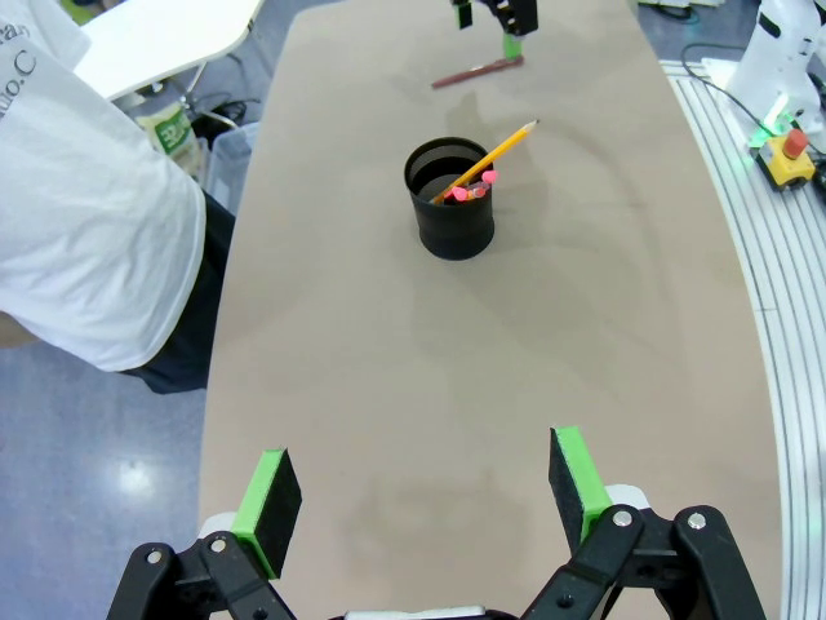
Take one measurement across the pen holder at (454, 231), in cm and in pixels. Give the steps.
True size ≈ 12.6 cm
Edges: (440, 138), (461, 259)
Apparent size = √((461 − 440)² + (259 − 138)²) = 123 px
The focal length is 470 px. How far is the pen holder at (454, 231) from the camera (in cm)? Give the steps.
Distance = focal length × true size ÷ apparent size = 470 × 12.6 ÷ 123 = 48.1 cm
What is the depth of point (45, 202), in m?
0.41
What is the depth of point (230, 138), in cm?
176.4
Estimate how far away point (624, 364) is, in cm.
42.5
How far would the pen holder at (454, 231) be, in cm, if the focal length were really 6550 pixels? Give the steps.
Distance = focal length × true size ÷ apparent size = 6550 × 12.6 ÷ 123 = 671.0 cm
